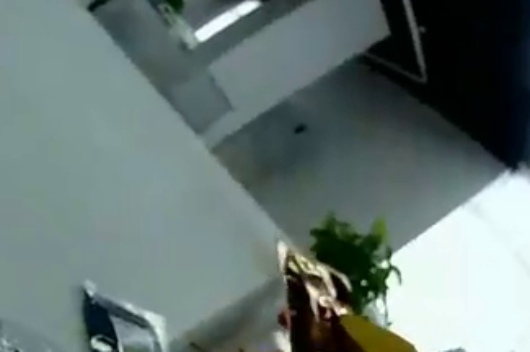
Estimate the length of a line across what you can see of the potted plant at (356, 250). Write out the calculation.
Actual size ≈ 33.3 cm
Edges: (333, 215), (386, 296)
Apparent size = √((386 − 333)² + (296 − 215)²) = 97 px
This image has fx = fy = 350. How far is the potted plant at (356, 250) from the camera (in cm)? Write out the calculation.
Depth = focal length × actual size / apparent size = 350 × 33.3 / 97 = 120.2 cm
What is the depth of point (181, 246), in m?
0.550
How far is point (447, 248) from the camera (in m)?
2.387
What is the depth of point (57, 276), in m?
0.254
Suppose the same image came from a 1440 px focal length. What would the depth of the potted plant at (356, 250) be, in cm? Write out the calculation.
Depth = focal length × actual size / apparent size = 1440 × 33.3 / 97 = 494.4 cm
